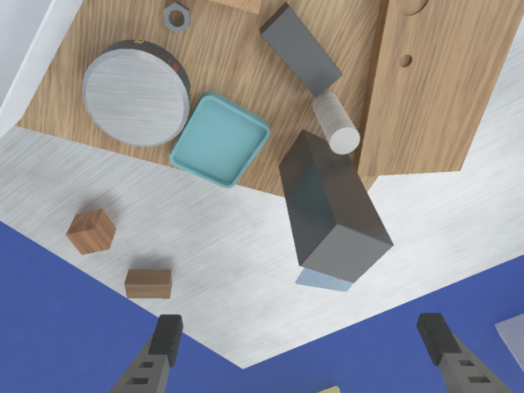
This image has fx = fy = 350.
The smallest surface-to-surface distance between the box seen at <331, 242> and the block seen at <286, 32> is 40mm.
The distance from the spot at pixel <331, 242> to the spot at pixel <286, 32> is 168mm.
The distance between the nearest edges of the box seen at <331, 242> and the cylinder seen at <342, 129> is 20mm.
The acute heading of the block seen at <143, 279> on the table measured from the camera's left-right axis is 7°.
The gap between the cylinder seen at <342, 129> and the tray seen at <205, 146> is 45mm.
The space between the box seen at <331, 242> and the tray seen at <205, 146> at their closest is 30mm.
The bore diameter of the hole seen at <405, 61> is 11mm.
